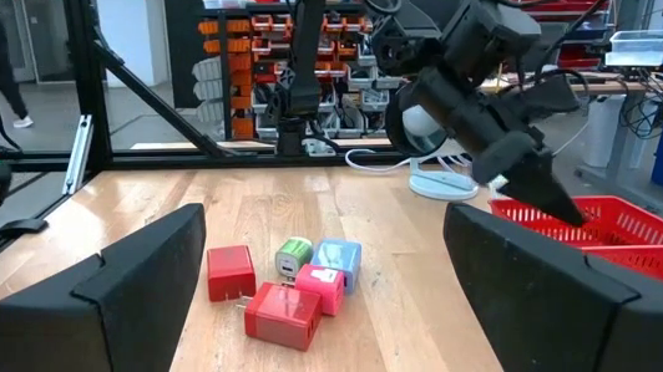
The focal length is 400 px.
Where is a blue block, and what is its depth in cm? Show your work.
Position in the image: (337, 254)
Edges: (311, 260), (358, 269)
Apparent size = sqrt((358 - 311)^2 + (269 - 260)^2) = 48 px
Actual size ≈ 4.6 cm
Depth = focal length * actual size / apparent size = 400 * 4.6 / 48 = 38.3 cm
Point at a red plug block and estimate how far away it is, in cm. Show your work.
Position in the image: (231, 271)
Edges: (209, 275), (253, 270)
Apparent size = sqrt((253 - 209)^2 + (275 - 270)^2) = 44 px
Actual size ≈ 4.2 cm
Depth = focal length * actual size / apparent size = 400 * 4.2 / 44 = 38.2 cm
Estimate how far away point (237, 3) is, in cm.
253.1
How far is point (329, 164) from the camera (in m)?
0.742
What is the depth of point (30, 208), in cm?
61.9
